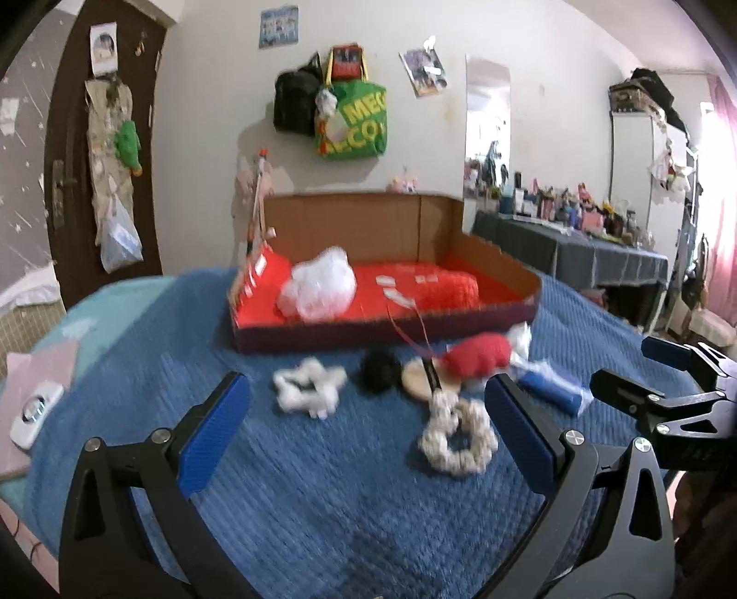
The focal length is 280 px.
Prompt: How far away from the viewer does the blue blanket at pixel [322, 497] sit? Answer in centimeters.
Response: About 13.7 cm.

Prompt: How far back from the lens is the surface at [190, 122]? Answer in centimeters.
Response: Around 107.0 cm.

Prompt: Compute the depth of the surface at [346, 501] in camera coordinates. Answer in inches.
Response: Its depth is about 5.3 in.

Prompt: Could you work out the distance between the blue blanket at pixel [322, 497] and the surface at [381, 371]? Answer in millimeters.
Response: My estimate is 111 mm.

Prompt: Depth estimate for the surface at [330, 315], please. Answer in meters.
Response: I'd estimate 0.319 m.

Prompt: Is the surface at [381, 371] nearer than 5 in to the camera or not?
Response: no

